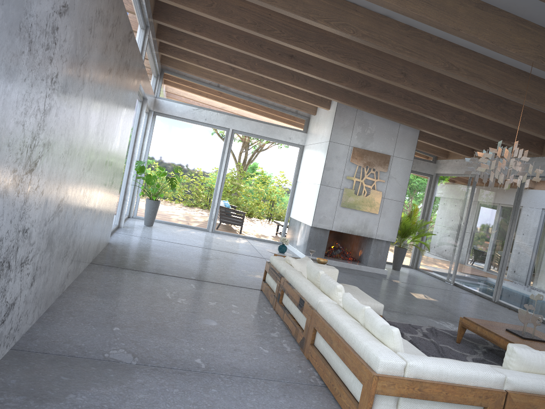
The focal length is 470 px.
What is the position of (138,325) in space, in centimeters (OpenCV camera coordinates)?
(-120, 108, 420)

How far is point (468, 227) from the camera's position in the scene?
451 inches

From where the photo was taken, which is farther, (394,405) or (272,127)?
(272,127)

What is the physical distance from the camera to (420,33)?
6.18 metres

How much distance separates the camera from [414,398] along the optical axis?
304 cm

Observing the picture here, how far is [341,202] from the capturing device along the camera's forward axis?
412 inches

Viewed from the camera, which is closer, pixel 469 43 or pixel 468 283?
pixel 469 43

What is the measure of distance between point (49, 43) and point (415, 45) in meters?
4.80

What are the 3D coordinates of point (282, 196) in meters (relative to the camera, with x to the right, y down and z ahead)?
(0.26, -0.20, 12.44)

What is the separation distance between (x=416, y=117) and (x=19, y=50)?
890 cm

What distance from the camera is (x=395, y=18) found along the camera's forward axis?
607 cm

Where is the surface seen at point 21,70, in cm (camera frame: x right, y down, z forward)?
(-129, -69, 242)

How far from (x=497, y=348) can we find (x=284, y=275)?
9.62 ft

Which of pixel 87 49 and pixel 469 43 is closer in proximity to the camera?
pixel 87 49

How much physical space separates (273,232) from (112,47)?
824 cm

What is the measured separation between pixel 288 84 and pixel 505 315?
606 cm

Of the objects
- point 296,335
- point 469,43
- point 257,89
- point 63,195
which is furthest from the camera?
point 257,89

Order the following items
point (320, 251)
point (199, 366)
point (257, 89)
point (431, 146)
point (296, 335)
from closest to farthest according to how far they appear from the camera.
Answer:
point (199, 366), point (296, 335), point (320, 251), point (257, 89), point (431, 146)

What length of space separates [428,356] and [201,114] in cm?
852

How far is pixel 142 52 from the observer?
7.59 meters

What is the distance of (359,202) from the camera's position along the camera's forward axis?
10.5 meters

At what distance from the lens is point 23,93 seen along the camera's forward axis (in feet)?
8.28

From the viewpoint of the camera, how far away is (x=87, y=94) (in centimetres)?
405
